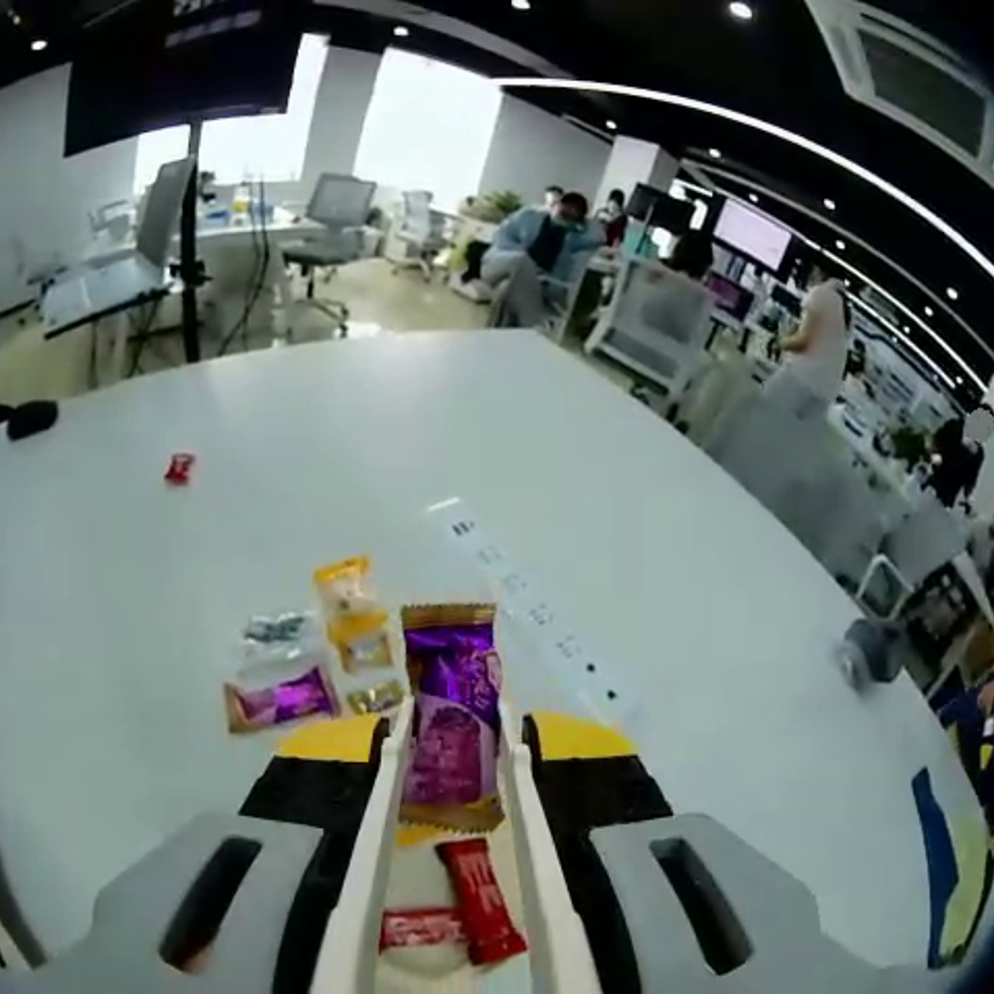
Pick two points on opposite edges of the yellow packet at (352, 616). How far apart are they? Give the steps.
True size ≈ 4.7 cm
Opposite edges: (328, 622), (383, 609)
Apparent size = √((383 - 328)² + (622 - 609)²) = 57 px
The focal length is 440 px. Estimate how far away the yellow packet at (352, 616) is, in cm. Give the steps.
Distance from the camera = focal length · true size / apparent size = 440 · 4.7 / 57 = 36.3 cm
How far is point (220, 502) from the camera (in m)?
0.417
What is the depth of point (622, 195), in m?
3.280
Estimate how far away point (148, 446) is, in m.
0.447
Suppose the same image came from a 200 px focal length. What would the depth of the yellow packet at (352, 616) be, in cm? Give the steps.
Distance from the camera = focal length · true size / apparent size = 200 · 4.7 / 57 = 16.5 cm
